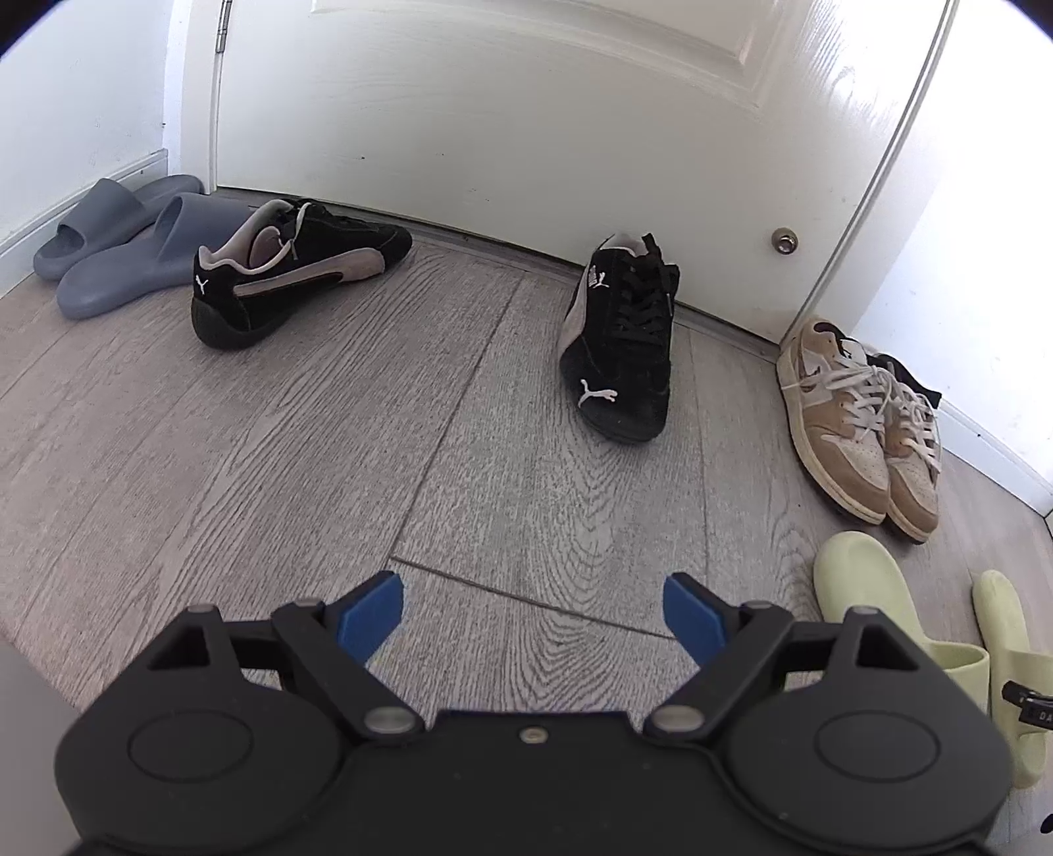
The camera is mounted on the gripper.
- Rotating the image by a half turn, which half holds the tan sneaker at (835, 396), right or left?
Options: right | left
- left
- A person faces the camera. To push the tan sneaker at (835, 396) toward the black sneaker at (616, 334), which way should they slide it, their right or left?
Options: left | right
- right
